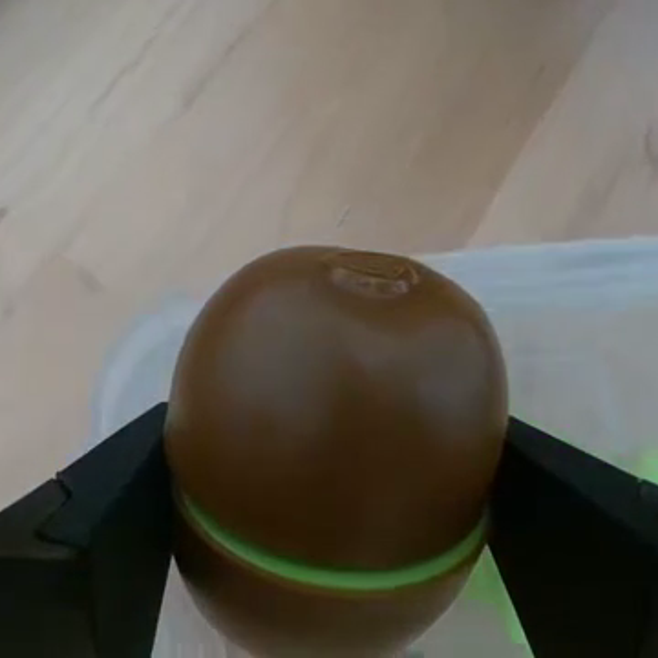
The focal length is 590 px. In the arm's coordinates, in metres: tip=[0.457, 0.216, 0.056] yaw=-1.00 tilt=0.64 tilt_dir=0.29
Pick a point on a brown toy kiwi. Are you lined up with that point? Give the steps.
Brown toy kiwi: at (337, 423)
Spot straight below the gripper: (337, 438)
Offset right in the image ≈ -0.010 m
Offset up in the image ≈ -0.001 m
Image right, in the arm's axes = (cos(yaw), sin(yaw)) = (cos(-1.00), sin(-1.00)) = (0.540, -0.841)
Image up, in the arm's axes = (-sin(yaw), cos(yaw)) = (0.841, 0.540)
Move = offset right × image right + offset up × image up = -0.010 × (0.540, -0.841) + (-0.001) × (0.841, 0.540) = (-0.006, 0.008) m
New position = tip + move = (0.457, 0.216) + (-0.006, 0.008) = (0.451, 0.224) m
Length of the move = √((-0.006)² + 0.008²) = 0.010 m
Lined up (within 0.02 m)? 0.010 < 0.02, so yes
